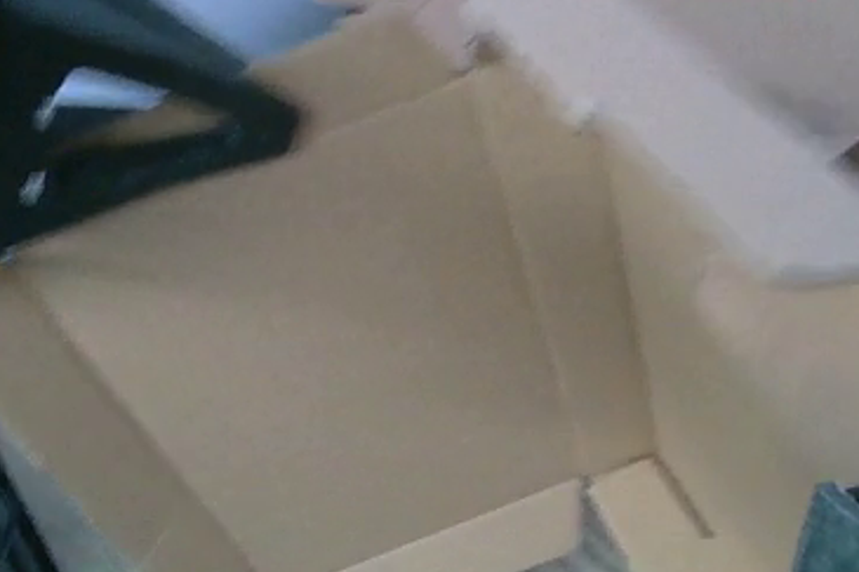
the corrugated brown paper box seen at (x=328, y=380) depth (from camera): 29.4 centimetres
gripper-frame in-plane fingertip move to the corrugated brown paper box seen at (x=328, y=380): left: 2.0 centimetres and down: 10.3 centimetres
